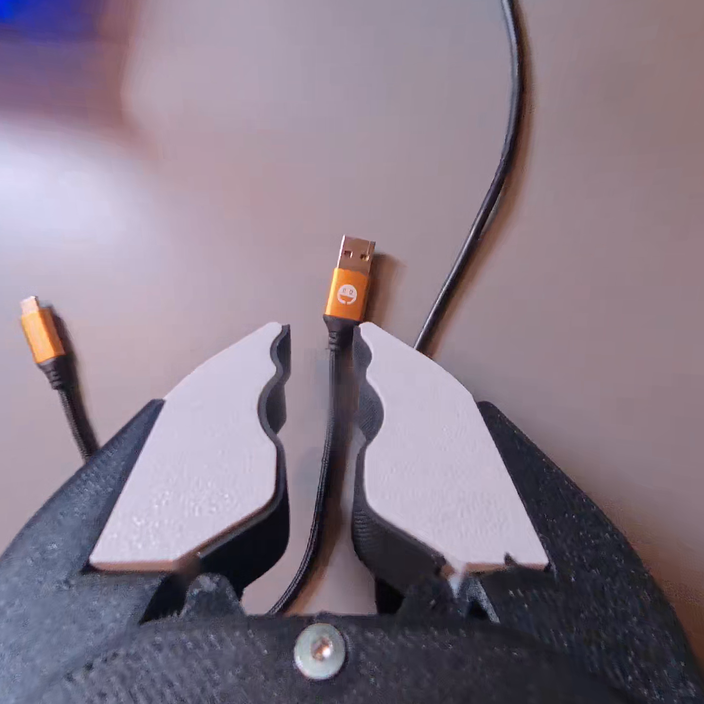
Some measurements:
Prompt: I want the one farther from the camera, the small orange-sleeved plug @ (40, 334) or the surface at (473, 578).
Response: small orange-sleeved plug @ (40, 334)

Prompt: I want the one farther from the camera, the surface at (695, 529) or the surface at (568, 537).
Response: surface at (695, 529)

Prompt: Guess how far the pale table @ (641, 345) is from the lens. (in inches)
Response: 6.2

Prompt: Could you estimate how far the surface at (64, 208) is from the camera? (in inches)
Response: 6.8

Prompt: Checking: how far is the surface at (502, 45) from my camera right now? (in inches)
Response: 6.5

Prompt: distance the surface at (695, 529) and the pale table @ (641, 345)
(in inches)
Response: 2.5

